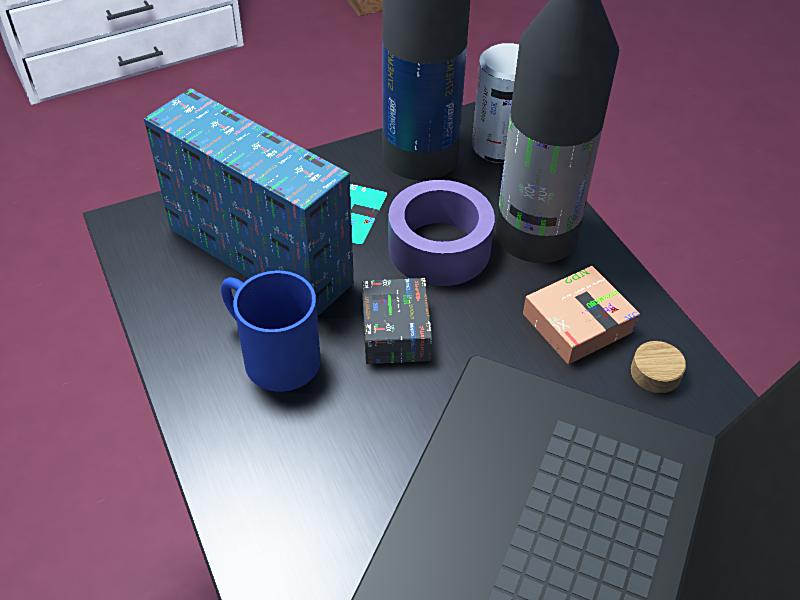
### What's the depth of the box seen at x=580, y=314 in this frame? Measure in cm. Reply in plain English.
The distance from the camera to the box seen at x=580, y=314 is 88.5 centimeters.

### What's the depth to the point at x=277, y=120? Measure in cm. Reply in plain English.
The distance between the lens and the point at x=277, y=120 is 234.6 centimeters.

### What's the spatial distance between the mug seen at x=276, y=309 and the box seen at x=580, y=314? Measure in cm. Reply in plain English.
The distance of the mug seen at x=276, y=309 from the box seen at x=580, y=314 is about 28.8 centimeters.

